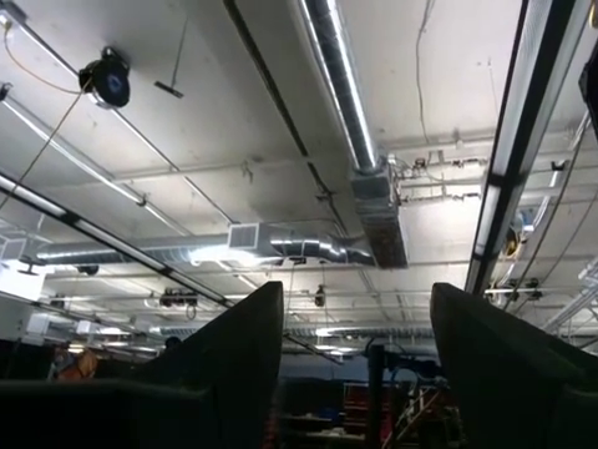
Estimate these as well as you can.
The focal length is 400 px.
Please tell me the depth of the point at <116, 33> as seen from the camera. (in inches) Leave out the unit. 71.2
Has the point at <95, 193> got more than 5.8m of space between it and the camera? Nope.
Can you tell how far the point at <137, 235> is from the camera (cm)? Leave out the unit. 346.8
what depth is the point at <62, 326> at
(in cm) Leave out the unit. 476.3
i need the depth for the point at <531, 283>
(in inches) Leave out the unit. 131.6
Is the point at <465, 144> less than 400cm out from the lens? Yep.
